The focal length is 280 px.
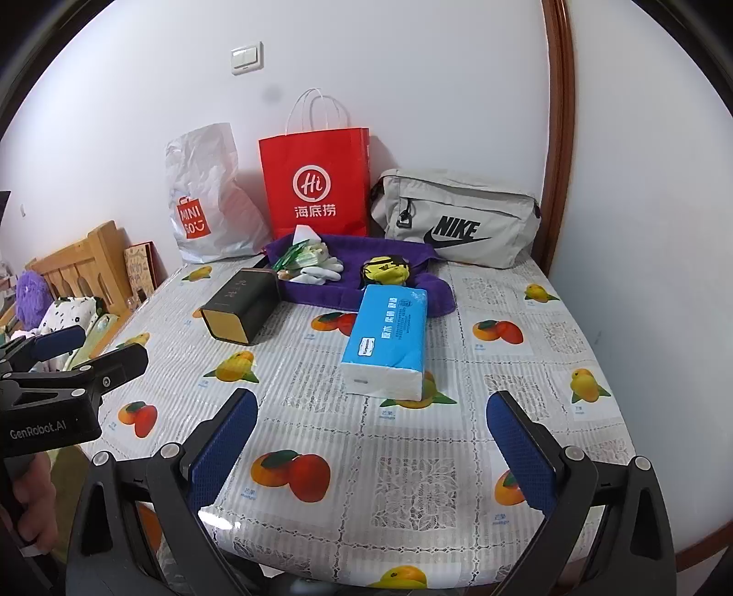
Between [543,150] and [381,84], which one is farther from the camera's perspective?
[543,150]

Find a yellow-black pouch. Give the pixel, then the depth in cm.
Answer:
(387, 271), 44.5 cm

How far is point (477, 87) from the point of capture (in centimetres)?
49.1

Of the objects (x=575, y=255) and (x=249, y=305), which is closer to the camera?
(x=249, y=305)

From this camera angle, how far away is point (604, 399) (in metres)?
0.277

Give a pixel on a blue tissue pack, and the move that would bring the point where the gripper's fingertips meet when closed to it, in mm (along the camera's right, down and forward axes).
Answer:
(388, 339), offset (17, -6, 184)

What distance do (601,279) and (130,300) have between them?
1.344 metres

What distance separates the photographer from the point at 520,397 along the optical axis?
0.304 m

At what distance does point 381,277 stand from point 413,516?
13.44 inches

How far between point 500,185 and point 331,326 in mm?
456

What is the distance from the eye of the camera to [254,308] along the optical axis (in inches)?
15.58

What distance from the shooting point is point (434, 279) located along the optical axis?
1.494 ft

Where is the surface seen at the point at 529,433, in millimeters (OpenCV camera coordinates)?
(52, 40, 77)

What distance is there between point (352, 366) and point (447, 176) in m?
0.459

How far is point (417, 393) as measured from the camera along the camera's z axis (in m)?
0.306

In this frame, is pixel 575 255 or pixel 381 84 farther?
pixel 575 255

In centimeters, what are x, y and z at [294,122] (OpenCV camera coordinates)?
(-19.3, -47.3, 57.0)

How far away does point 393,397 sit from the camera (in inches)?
12.37

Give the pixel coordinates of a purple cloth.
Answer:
(348, 284)

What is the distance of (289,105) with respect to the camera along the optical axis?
54.1 cm
